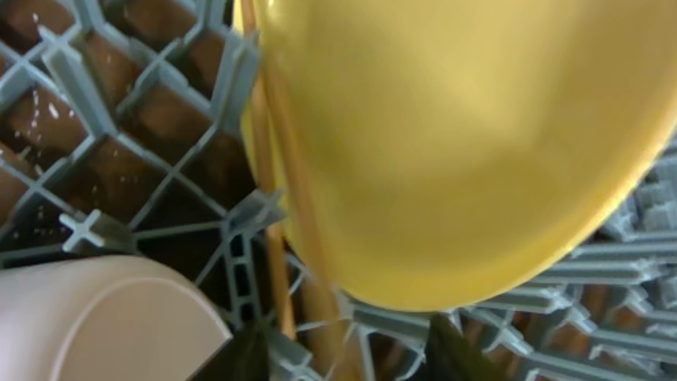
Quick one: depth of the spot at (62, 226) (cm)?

~18.6 cm

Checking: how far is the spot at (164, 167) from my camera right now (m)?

~0.203 m

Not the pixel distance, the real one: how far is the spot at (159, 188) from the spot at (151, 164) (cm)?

~1.2 cm

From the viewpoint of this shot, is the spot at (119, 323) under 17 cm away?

yes

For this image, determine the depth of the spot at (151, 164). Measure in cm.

~20.1 cm

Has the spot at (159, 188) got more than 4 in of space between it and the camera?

yes

